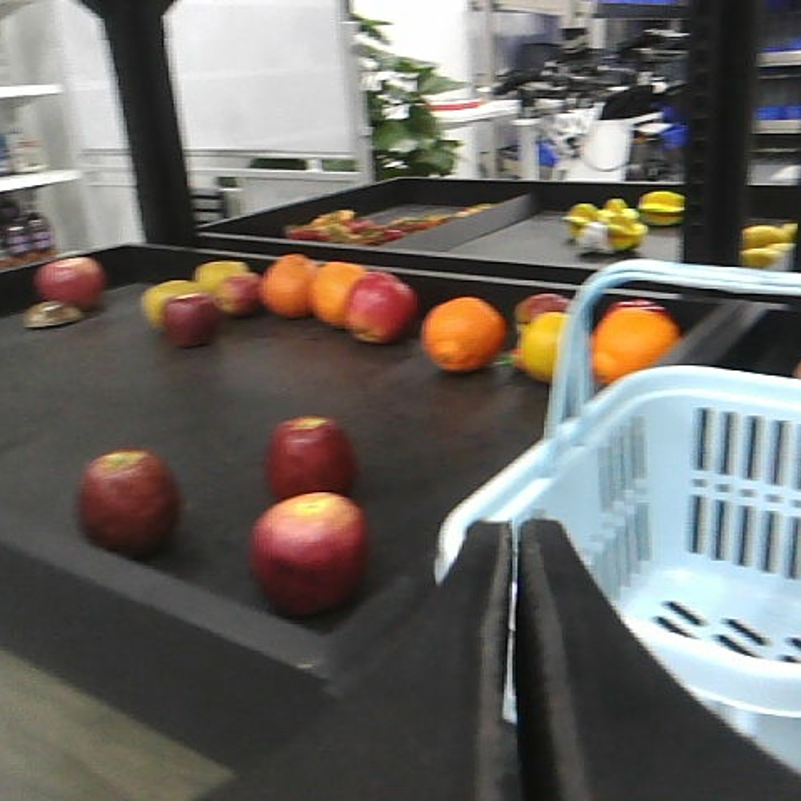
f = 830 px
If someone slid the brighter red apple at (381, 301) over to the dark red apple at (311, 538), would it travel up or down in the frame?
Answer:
down
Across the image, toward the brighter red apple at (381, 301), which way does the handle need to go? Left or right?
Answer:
left
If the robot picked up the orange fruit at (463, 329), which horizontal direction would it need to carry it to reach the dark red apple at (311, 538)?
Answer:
left
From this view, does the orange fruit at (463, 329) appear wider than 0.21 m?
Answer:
nope
